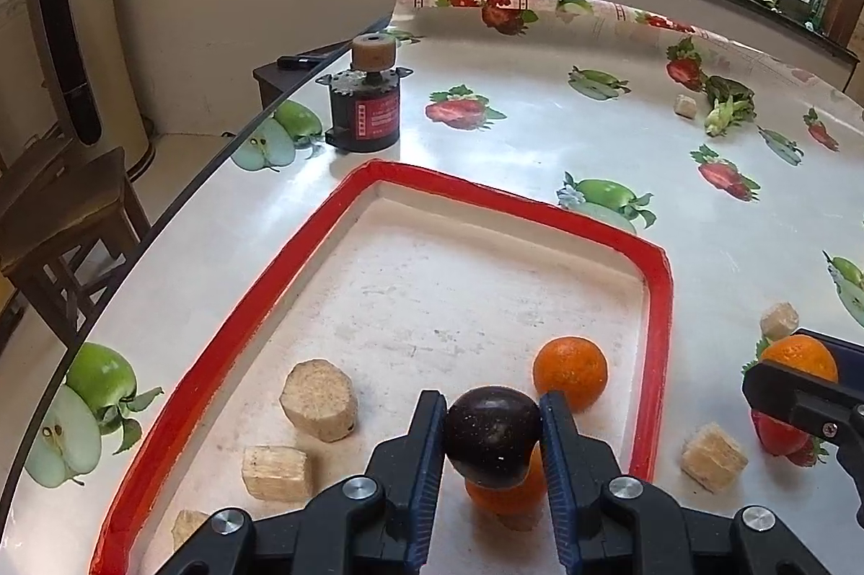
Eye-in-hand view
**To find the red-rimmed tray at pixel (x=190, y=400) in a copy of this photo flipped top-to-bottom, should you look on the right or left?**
Left

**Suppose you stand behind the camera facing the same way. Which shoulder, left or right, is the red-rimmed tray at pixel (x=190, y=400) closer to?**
Left

